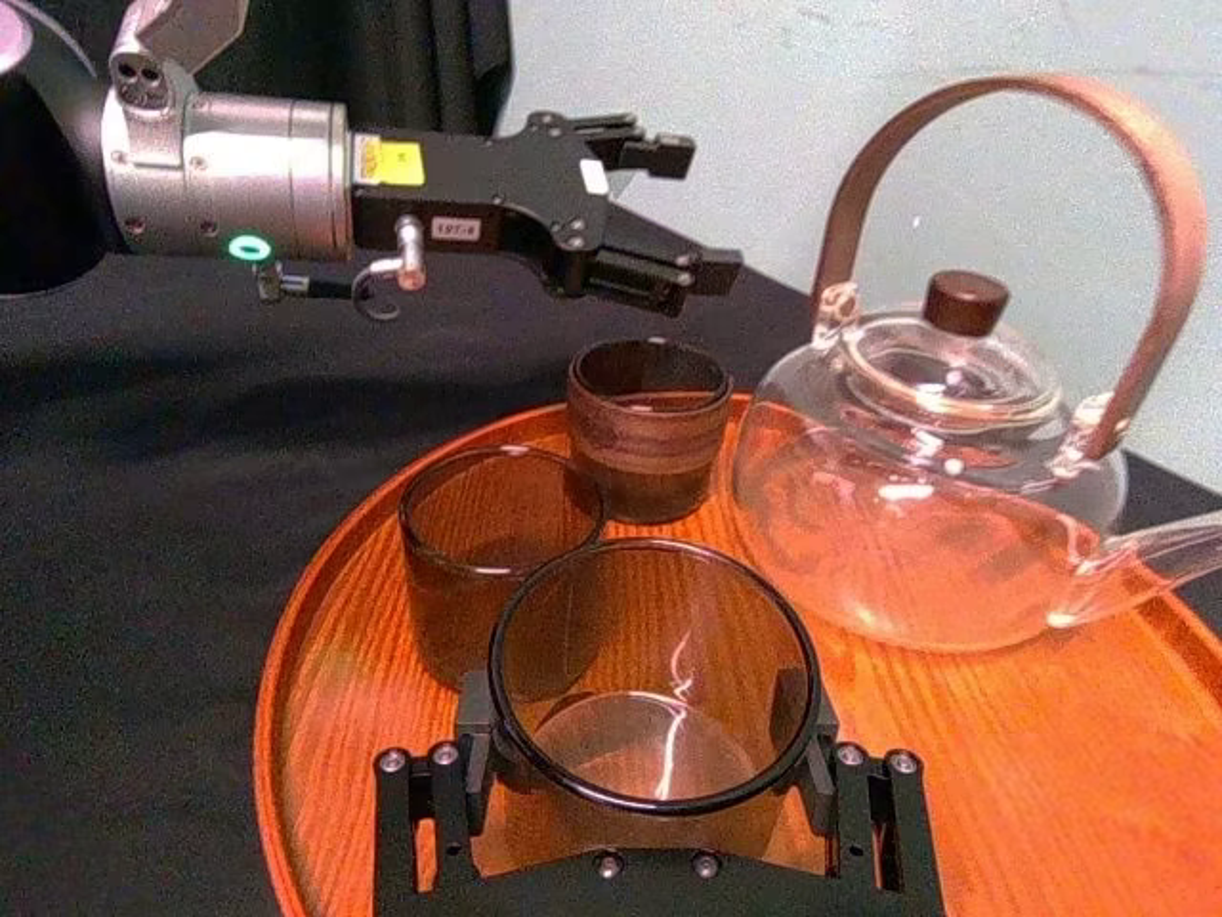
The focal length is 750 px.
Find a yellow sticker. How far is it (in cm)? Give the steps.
Pixel: (384, 161)
Edges: (358, 158), (422, 163)
Span in pixels = sqrt((422 - 358)**2 + (163 - 158)**2) = 64 px
Actual span ~ 2.4 cm
Distance = focal length * actual span / span in pixels = 750 * 2.4 / 64 = 28.1 cm
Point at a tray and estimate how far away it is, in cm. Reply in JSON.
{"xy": [1072, 746], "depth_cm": 24.6}
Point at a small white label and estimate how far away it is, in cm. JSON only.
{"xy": [447, 228], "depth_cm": 29.3}
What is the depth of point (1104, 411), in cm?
23.0
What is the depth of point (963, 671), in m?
0.270
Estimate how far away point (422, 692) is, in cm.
24.9
